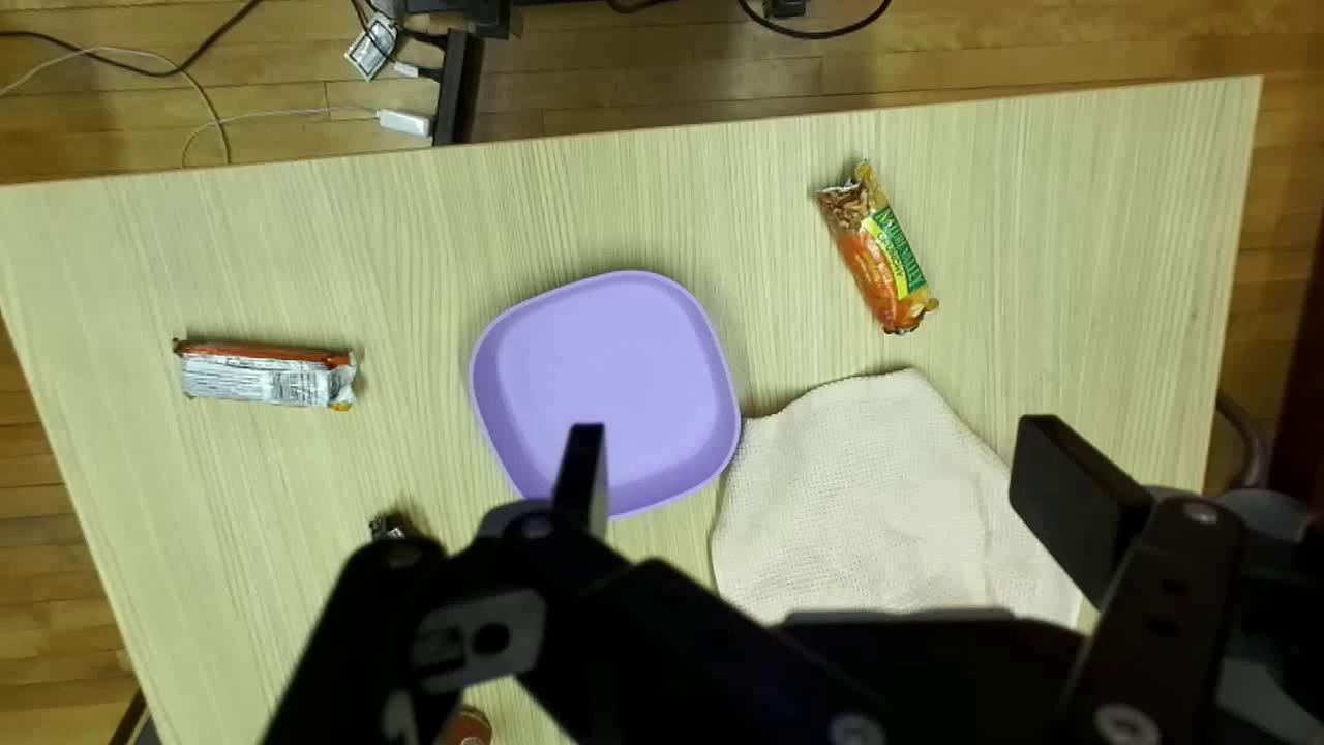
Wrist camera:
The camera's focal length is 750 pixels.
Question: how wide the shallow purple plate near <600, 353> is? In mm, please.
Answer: Close to 185 millimetres.

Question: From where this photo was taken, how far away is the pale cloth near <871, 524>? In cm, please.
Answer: 62.4 centimetres, roughly.

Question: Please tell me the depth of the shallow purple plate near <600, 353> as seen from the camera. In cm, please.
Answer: 57.0 centimetres.

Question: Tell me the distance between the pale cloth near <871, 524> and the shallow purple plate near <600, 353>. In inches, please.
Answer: About 10.5 inches.

